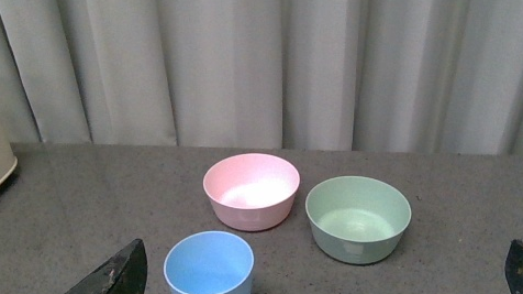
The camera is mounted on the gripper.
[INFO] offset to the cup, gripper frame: Left by 3.1 inches, down by 9.1 inches, forward by 9.0 inches
